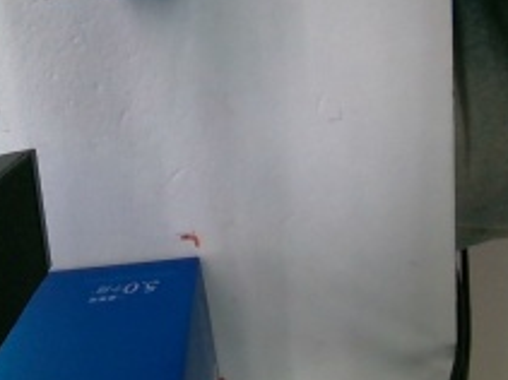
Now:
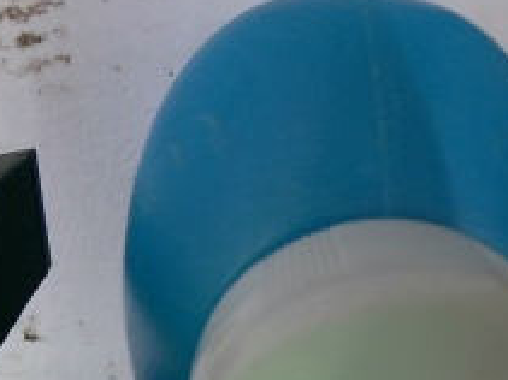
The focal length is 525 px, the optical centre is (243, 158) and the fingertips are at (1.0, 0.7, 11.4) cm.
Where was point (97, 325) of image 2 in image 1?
[12, 112]
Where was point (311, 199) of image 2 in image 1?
out of view
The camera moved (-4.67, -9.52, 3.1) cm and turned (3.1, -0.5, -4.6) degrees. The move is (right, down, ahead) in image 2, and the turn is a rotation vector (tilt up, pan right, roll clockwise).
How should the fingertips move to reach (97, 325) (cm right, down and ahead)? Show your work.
Same point in image 1: (12, 112)
Lens distortion: small
Without the rotation = (12, 112) rotated by (-3.1, 0.5, 4.6) degrees = (22, 123)
Disparity in y = 123 - 325 = -202 px
Pixels from centre = 123 - 158 = -35 px
Depth = (focal length × move down - pixels from centre × move ahead) / disparity = (525 × (-9.52) - (-35) × 3.1) / (-202) = (-4998 - (-108.5)) / (-202) = -4889.5 / (-202) = 24.2 cm
Right of the camera = (x - centre x) × depth / focal length = (97 - 243) × 24.2 / 525 = -6.7 cm
Down from the camera = (y - centre y) × depth / focal length = (325 - 158) × 24.2 / 525 = 7.7 cm
From the fingertips = (right, down, depth) - fingertips = (-6.7, 7.7, 24.2) - (1.0, 0.7, 11.4) = (-7.7, 7.0, 12.8) cm
Between the fingers? no
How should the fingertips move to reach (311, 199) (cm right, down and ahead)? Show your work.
Same point in image 1: out of view, so can't triangulate
Depth by eye ≈ 8.1 cm
Right of the camera = (x - centre x) × depth / focal length = (311 - 243) × 8.1 / 525 = 1.0 cm
Down from the camera = (y - centre y) × depth / focal length = (199 - 158) × 8.1 / 525 = 0.6 cm
From the fingertips = (right, down, depth) - fingertips = (1.0, 0.6, 8.1) - (1.0, 0.7, 11.4) = (0.0, -0.1, -3.3) cm
Between the fingers? maybe
